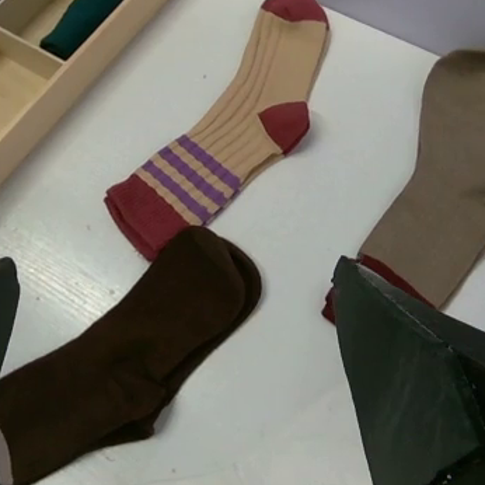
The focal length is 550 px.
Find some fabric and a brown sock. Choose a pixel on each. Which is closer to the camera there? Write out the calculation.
Fabric: at (257, 121), depth ≈ 51.8 cm
Brown sock: at (94, 394), depth ≈ 41.9 cm
Compare the depths: 41.9 < 51.8
Closer: brown sock
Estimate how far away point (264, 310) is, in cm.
45.2
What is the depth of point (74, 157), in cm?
52.4
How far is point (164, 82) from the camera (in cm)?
55.6
